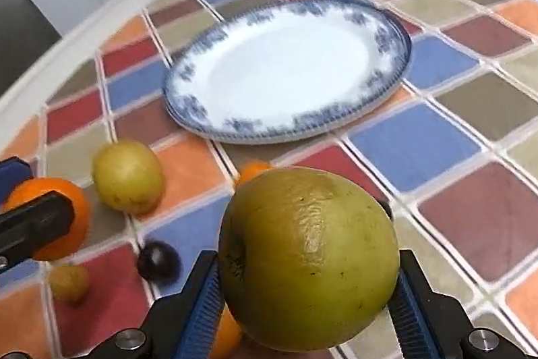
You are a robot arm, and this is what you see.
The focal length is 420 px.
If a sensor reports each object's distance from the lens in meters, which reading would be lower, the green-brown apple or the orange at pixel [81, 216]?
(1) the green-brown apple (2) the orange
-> 1
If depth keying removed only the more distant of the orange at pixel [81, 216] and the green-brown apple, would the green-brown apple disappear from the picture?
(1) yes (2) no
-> 2
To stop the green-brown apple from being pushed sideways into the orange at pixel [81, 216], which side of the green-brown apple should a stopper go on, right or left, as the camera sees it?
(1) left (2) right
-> 1
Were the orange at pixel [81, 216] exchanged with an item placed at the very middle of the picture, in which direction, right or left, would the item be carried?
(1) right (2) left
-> 2
